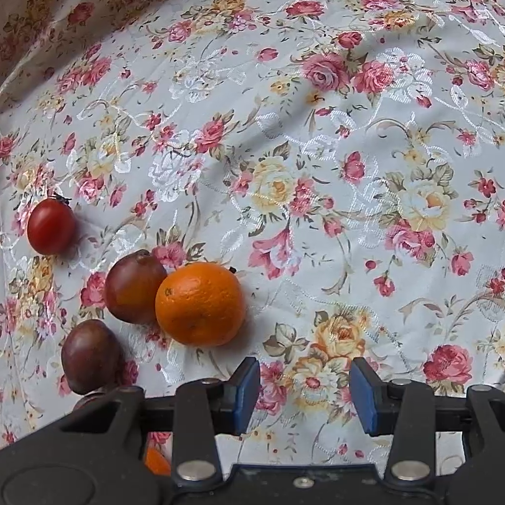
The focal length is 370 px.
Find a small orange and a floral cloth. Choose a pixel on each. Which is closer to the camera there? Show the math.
Small orange: at (199, 302), depth ≈ 15.1 cm
Floral cloth: at (424, 190), depth ≈ 18.6 cm
Comparison: 15.1 < 18.6
Answer: small orange
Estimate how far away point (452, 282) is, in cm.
17.8
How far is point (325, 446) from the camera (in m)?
0.17
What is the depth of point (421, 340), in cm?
17.5
